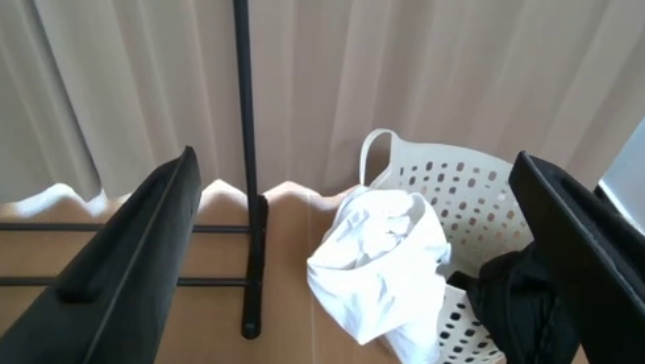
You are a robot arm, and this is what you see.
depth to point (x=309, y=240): 1147 mm
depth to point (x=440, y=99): 1047 mm
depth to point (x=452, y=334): 741 mm
